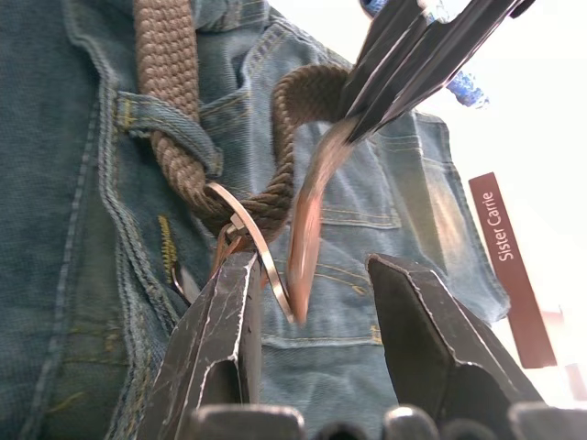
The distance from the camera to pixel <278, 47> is 23.4 centimetres.
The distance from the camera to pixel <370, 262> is 10.0 centimetres.
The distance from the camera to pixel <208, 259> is 14.2 centimetres.
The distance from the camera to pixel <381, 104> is 13.0 centimetres.
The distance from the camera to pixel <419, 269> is 8.1 centimetres.
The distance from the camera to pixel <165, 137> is 12.9 centimetres.
